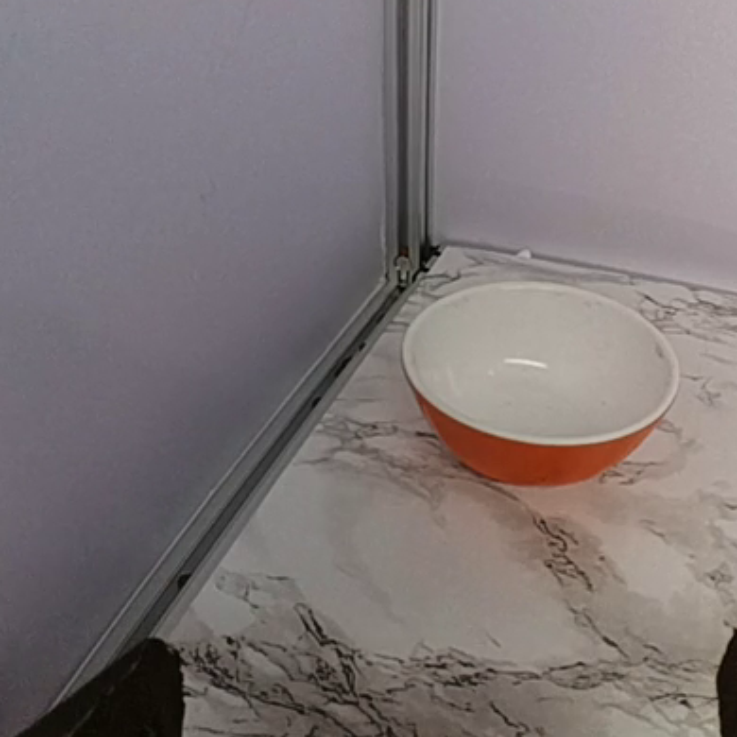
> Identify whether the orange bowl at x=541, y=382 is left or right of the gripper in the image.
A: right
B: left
A
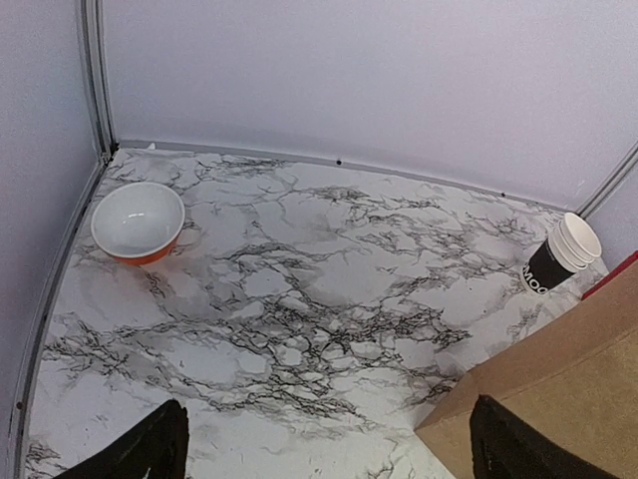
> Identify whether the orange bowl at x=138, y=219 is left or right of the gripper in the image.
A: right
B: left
B
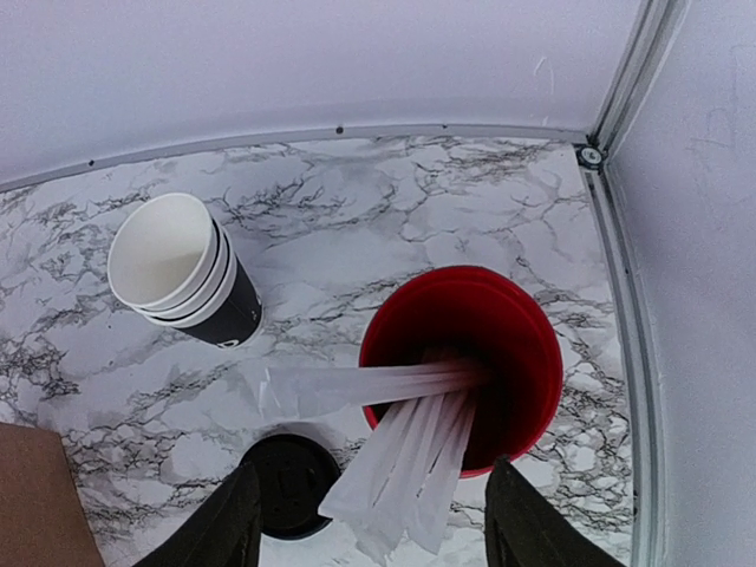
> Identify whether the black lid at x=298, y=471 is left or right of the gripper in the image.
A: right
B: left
B
